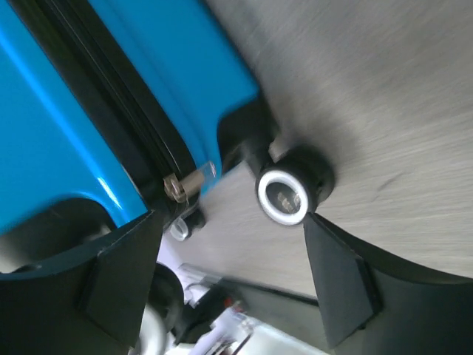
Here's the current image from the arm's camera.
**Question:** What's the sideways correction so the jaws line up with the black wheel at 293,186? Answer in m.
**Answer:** 0.044 m to the right

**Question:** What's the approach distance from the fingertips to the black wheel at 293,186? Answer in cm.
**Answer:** 5.3 cm

